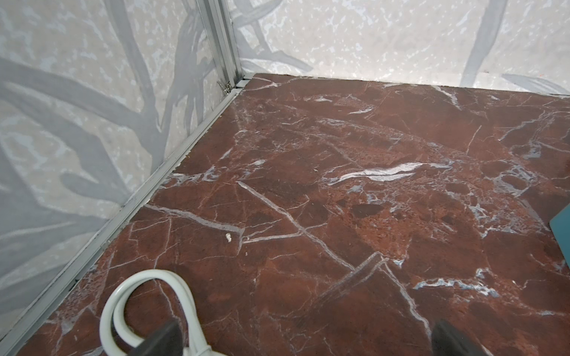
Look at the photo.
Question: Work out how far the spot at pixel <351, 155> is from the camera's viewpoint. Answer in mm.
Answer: 270 millimetres.

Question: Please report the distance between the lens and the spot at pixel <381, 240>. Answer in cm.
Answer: 19.5 centimetres.

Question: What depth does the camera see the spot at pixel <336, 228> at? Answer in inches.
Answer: 8.2 inches.

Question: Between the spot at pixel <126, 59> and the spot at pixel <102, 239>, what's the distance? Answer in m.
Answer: 0.195 metres.

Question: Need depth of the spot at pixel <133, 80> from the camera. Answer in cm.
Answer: 32.8 centimetres.

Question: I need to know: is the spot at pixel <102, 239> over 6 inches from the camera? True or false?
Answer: True.

